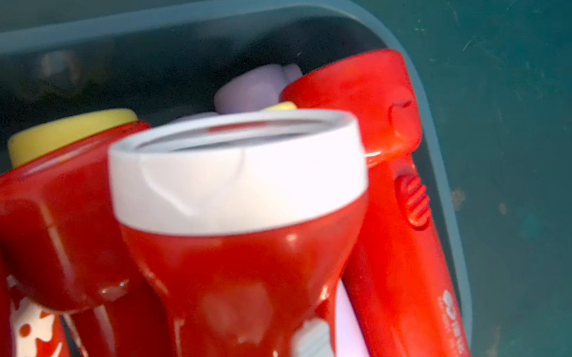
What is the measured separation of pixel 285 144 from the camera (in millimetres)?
68

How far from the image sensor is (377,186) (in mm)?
128

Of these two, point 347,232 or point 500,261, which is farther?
point 500,261

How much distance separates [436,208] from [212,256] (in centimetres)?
10.6

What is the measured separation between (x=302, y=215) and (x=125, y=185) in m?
0.032

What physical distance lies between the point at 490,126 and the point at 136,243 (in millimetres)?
258

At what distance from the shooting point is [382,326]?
133 millimetres

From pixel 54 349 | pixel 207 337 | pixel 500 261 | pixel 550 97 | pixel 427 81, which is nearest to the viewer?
pixel 207 337

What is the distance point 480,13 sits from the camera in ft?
0.874

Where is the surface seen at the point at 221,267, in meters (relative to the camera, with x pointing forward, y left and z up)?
(0.068, 0.012, -0.015)

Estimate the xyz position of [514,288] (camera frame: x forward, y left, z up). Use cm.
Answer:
(28.0, -14.6, -6.6)

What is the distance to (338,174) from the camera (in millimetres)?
74

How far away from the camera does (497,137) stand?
0.897 ft

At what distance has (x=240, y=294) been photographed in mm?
71

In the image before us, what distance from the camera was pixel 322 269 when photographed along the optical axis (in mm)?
76

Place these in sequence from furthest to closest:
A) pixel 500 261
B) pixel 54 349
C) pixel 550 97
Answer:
pixel 550 97
pixel 500 261
pixel 54 349

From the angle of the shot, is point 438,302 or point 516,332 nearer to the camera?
point 438,302

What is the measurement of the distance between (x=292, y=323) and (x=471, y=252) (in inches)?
8.62

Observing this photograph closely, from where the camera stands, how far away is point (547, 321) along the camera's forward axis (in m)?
0.295

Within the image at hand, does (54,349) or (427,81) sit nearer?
(54,349)

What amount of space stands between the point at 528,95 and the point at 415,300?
0.216 m

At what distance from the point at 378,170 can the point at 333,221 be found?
0.192ft

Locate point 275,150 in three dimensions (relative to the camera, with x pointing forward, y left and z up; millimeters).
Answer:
(67, 2, 4)
